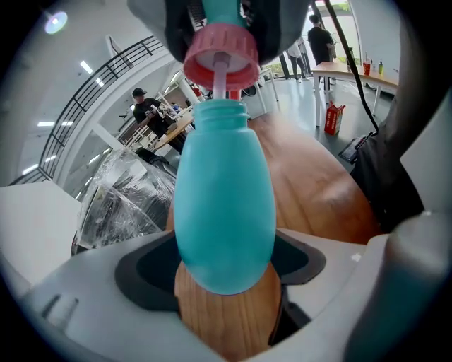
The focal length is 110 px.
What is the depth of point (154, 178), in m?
0.555
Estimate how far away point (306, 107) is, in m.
1.393
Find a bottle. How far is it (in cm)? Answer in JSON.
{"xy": [224, 210], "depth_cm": 4.9}
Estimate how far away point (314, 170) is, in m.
0.225
